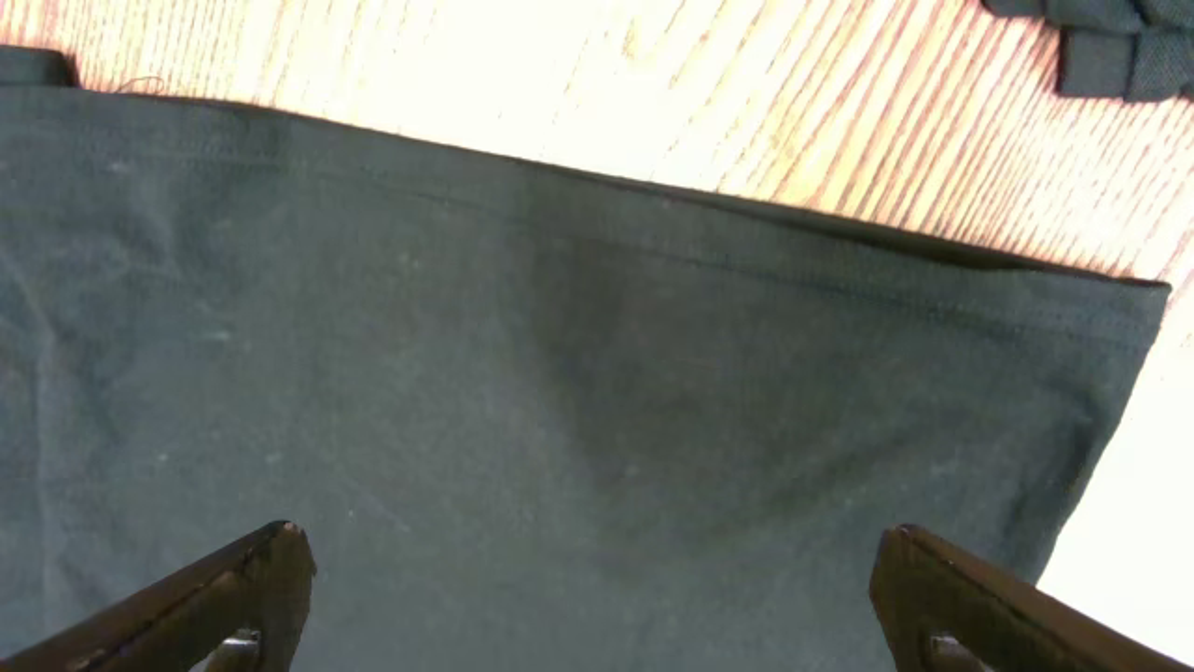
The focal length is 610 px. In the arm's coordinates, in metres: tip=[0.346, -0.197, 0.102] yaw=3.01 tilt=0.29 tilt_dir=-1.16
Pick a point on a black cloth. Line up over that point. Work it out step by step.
Black cloth: at (594, 394)
Going straight down, the gripper lands at: (643, 381)
Gap right in the image ≈ -0.016 m
Gap up in the image ≈ -0.005 m
Image right, in the arm's axes = (cos(yaw), sin(yaw)) = (cos(3.01), sin(3.01)) = (-0.991, 0.131)
Image up, in the arm's axes = (-sin(yaw), cos(yaw)) = (-0.131, -0.991)
Move = gap right × image right + gap up × image up = -0.016 × (-0.991, 0.131) + (-0.005) × (-0.131, -0.991) = (0.017, 0.003) m
Goal = tip + move = (0.346, -0.197) + (0.017, 0.003) = (0.363, -0.194) m
Distance to move = √(0.017² + 0.003²) = 0.017 m
Lined up already (within 0.02 m)? 0.017 < 0.02, so yes
